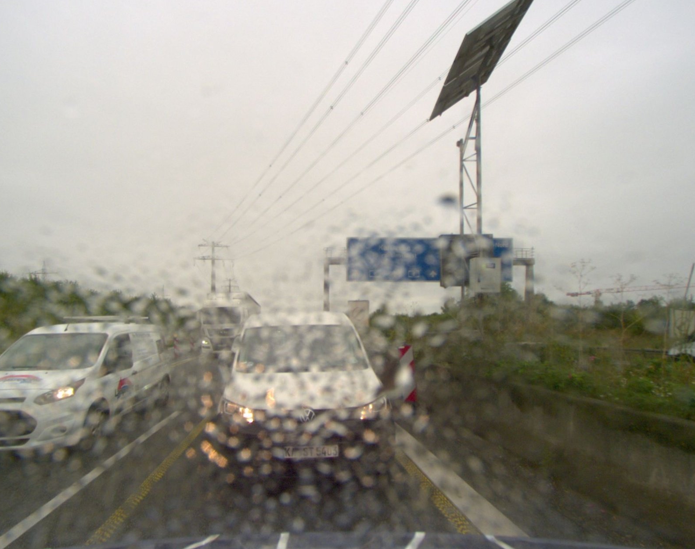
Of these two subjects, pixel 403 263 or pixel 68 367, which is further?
pixel 403 263

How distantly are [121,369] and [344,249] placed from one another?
3449cm

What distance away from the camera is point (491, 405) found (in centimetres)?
543

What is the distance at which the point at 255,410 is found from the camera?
3490mm

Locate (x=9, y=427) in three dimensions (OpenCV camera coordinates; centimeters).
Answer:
(-385, 170, 382)

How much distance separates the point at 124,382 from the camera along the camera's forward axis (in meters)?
5.77

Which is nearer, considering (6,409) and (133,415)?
(6,409)

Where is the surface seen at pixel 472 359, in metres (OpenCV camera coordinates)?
(1.64, 1.16, 5.60)

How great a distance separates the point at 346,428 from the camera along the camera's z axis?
11.1 ft

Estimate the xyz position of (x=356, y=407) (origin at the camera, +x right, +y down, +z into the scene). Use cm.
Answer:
(8, 126, 370)

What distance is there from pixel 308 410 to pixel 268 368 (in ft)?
7.09

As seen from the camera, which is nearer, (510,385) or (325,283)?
(510,385)

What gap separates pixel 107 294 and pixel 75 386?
5408 centimetres

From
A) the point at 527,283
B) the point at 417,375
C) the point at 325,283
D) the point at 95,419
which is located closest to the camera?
the point at 95,419

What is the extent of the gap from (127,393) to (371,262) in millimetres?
34758

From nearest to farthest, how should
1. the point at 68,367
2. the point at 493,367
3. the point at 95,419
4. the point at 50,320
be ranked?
the point at 95,419, the point at 493,367, the point at 68,367, the point at 50,320

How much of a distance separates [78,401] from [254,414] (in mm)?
2799

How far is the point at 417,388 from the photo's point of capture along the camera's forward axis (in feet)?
28.5

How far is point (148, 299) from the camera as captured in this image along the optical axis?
61.4 metres

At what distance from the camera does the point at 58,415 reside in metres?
4.17

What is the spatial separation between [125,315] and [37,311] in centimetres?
1260

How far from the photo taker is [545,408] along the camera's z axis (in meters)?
4.41

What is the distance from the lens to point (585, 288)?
16.9 ft
